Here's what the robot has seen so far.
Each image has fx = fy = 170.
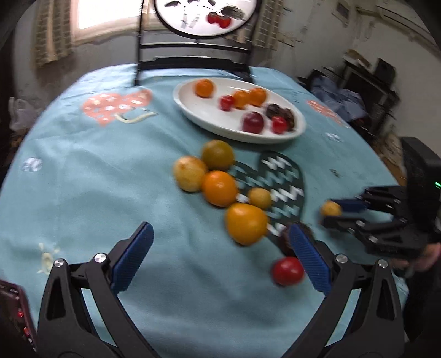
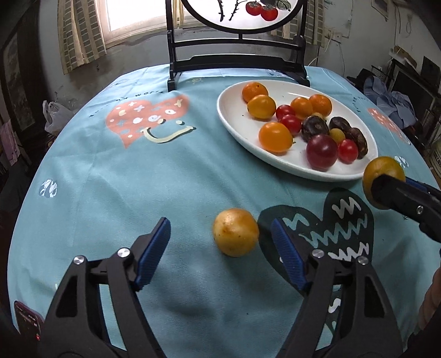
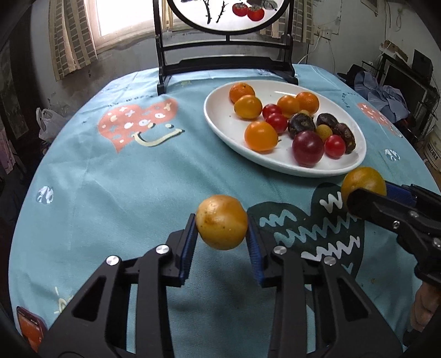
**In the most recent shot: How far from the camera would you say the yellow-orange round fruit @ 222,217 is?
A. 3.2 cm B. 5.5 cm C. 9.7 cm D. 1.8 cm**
C

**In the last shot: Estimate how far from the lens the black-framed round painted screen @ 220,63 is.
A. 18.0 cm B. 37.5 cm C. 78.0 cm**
B

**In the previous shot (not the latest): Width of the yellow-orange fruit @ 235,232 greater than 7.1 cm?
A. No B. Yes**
A

